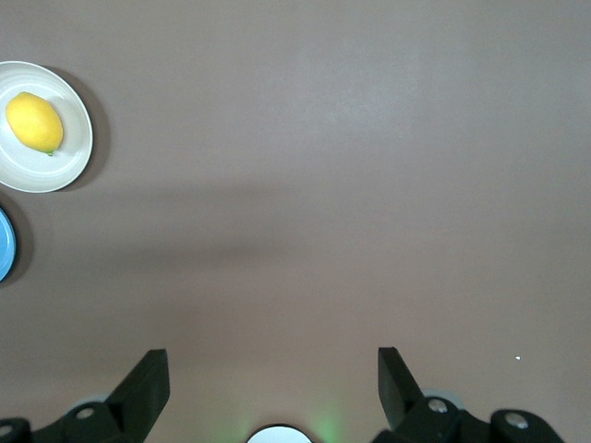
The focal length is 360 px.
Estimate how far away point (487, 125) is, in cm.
59.0
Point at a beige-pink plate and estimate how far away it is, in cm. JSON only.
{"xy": [72, 155], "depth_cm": 58.0}
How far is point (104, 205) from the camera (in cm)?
61.1
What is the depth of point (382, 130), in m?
0.59
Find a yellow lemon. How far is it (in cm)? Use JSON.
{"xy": [35, 122], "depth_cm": 51.8}
